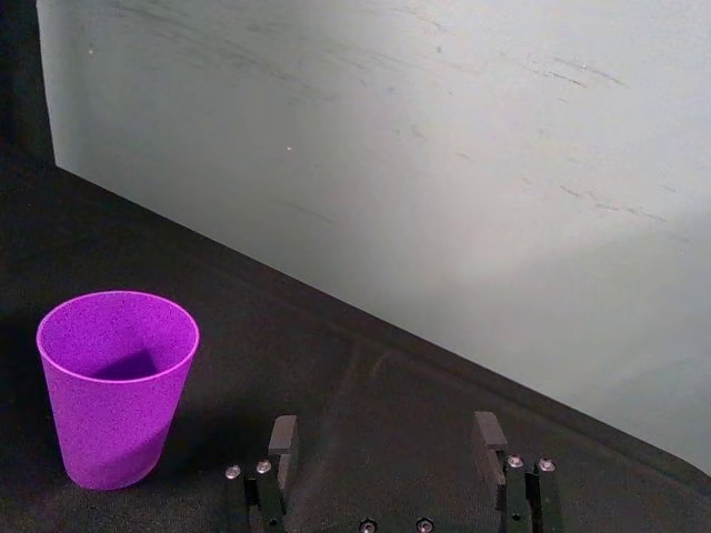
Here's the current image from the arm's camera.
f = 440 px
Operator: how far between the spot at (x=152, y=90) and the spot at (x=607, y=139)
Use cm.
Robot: around 72.3 centimeters
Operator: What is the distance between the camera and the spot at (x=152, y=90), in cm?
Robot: around 75.8 centimeters
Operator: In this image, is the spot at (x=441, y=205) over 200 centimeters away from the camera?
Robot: no
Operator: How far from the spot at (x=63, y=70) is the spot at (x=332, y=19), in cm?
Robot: around 54.1 centimeters
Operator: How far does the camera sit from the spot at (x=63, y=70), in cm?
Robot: around 80.6 centimeters
